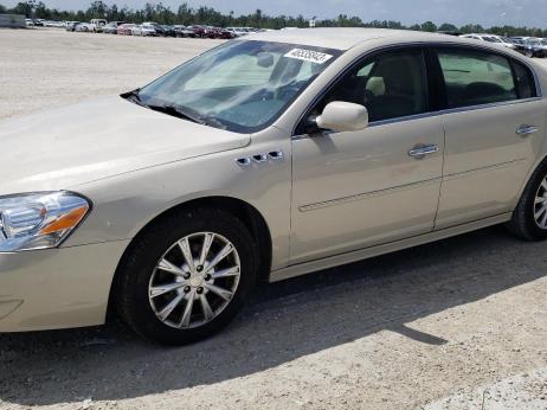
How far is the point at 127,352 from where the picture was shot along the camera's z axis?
3.37 m

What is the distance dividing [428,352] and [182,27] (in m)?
76.0

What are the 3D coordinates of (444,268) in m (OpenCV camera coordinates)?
(1.23, 0.45, 4.69)

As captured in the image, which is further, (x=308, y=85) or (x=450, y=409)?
(x=308, y=85)

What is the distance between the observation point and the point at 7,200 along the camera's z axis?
2.94m

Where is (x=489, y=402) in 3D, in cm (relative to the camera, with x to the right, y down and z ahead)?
(101, 93, 309)

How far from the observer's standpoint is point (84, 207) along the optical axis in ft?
9.73

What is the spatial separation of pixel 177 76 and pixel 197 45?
4085cm

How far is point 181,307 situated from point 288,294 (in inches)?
38.1

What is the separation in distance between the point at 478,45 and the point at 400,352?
8.14ft

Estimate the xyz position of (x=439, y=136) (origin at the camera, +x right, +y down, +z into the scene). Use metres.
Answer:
(1.09, -0.45, 4.24)

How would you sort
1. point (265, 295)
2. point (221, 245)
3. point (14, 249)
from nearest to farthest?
point (14, 249) < point (221, 245) < point (265, 295)

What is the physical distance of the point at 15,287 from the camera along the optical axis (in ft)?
9.45

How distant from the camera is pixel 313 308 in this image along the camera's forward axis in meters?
3.96

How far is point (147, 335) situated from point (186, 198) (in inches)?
29.2

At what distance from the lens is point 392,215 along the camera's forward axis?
412 cm

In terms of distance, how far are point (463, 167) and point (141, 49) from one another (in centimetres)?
3314

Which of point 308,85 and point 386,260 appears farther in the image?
point 386,260

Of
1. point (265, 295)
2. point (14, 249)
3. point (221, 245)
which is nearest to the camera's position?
point (14, 249)

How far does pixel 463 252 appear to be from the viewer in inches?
198

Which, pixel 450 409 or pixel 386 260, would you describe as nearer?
pixel 450 409

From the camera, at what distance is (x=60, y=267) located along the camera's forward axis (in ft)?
9.68

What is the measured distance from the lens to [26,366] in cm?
320
